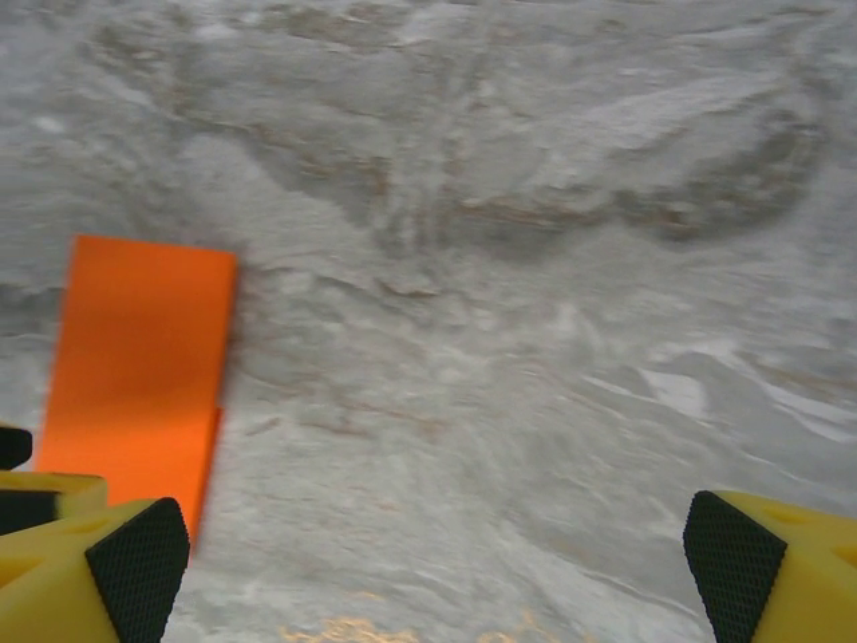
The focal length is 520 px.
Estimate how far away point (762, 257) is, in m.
0.281
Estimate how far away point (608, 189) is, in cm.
30.9
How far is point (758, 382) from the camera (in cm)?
26.7
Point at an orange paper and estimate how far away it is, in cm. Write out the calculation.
Location: (131, 415)
Edge pixels: (54, 369), (217, 398)
Span in pixels = √((217 − 54)² + (398 − 369)²) = 166 px
Physical span ≈ 10.4 cm
Depth = focal length × physical span ÷ span in pixels = 520 × 10.4 ÷ 166 = 32.6 cm
